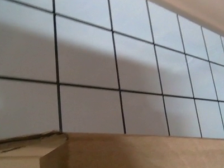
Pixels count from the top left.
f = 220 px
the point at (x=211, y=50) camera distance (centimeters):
57
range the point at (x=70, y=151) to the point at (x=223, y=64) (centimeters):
61
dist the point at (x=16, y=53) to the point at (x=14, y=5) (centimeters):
6
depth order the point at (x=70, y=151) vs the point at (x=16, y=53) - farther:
point at (x=16, y=53)
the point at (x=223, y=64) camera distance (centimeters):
60
